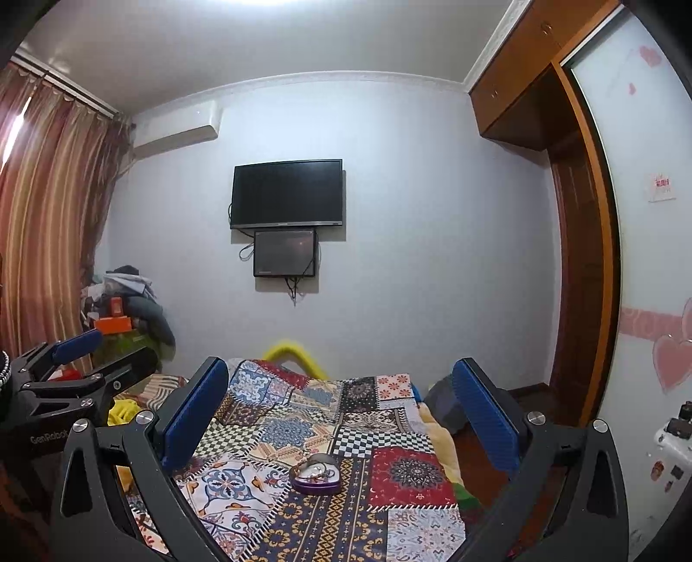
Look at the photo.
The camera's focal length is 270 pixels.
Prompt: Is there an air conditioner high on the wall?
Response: Yes, near the ceiling.

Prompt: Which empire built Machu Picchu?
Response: The Inca Empire

Prompt: Taking depth into account, what's the distance between the spot at pixel (x=509, y=131) and the heart box seen at (x=315, y=474)? (in meters) Leave out the unit.
Response: 2.19

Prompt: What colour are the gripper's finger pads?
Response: The gripper's finger pads are blue.

Prompt: Depth of the spot at pixel (x=441, y=272) from the viewer? (in meters) Leave out the unit.
Response: 1.63

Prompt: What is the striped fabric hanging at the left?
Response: Curtain

